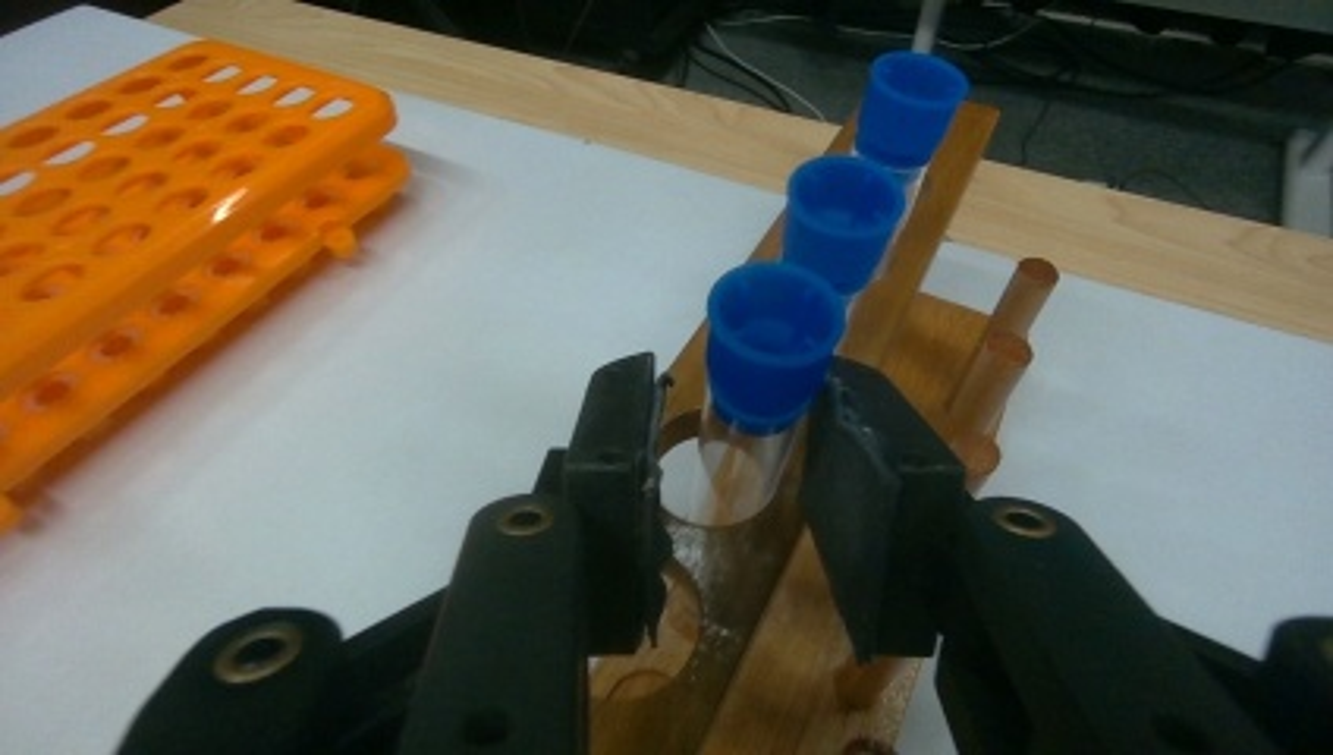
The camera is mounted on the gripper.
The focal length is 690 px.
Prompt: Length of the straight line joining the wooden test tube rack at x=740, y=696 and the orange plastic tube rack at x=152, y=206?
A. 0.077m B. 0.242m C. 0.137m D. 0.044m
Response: B

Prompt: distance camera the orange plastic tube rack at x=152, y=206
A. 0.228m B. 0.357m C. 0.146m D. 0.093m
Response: A

